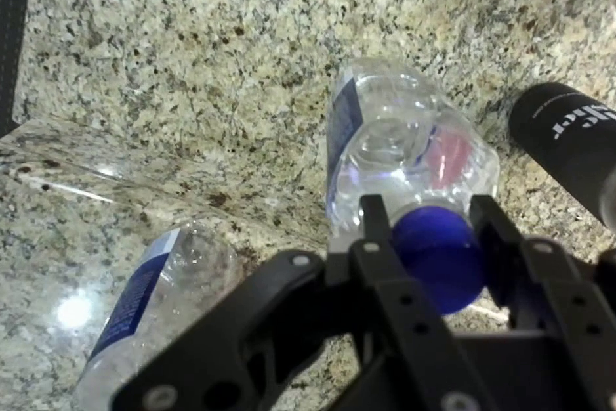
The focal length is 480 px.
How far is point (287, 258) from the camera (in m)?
0.119
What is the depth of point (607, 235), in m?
0.537
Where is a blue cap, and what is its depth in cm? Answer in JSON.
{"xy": [435, 245], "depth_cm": 14.1}
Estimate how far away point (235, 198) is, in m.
0.428
